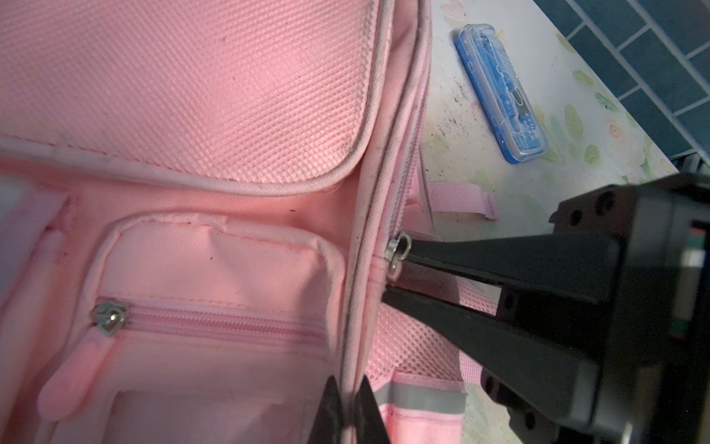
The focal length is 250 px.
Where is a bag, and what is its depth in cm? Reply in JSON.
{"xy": [210, 164], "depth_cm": 8.8}
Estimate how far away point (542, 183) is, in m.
0.281
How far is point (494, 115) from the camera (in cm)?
27.3
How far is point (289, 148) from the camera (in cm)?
8.9
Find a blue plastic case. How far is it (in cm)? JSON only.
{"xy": [521, 139], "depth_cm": 26.6}
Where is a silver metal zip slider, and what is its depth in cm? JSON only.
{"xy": [109, 313], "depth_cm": 9.7}
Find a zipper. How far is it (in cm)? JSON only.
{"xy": [134, 315], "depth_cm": 9.9}
